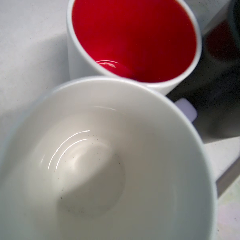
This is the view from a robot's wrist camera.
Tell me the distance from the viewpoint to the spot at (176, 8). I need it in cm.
10.6
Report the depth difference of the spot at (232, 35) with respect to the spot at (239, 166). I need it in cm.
-8.9
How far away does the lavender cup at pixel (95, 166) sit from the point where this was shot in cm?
12.2
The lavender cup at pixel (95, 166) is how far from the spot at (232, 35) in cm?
12.2
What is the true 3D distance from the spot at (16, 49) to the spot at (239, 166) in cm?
28.3
